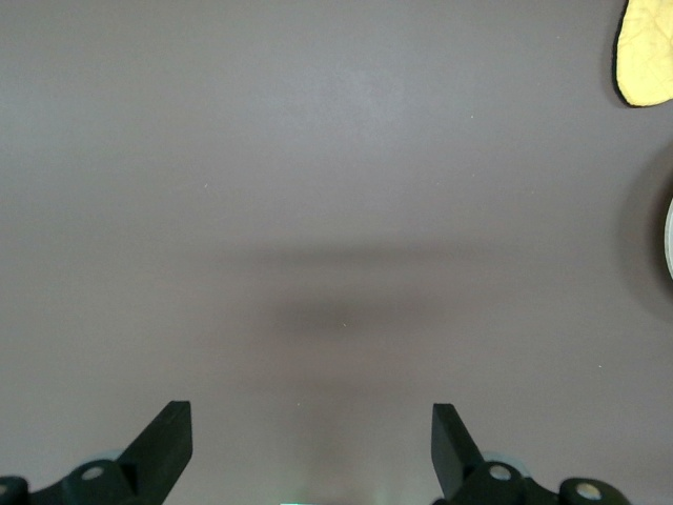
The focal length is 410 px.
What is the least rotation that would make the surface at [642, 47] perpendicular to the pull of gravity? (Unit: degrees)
9 deg

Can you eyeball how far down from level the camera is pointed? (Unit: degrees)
77 deg

